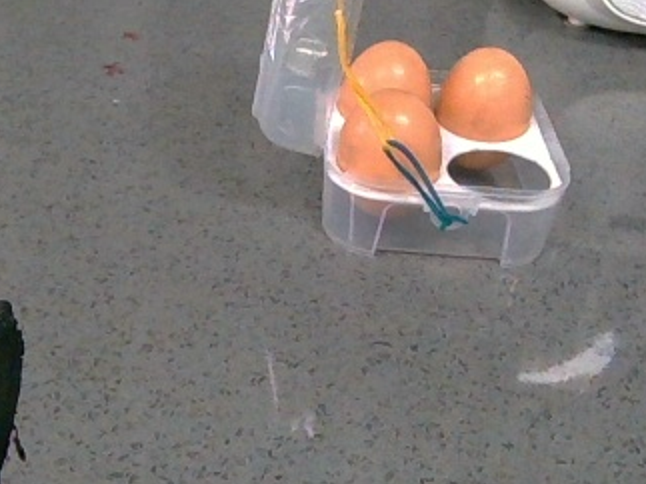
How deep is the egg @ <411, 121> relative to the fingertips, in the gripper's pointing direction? 200 millimetres
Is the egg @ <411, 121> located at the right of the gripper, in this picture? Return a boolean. True
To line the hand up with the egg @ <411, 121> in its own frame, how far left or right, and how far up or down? Right 45 millimetres, then down 71 millimetres
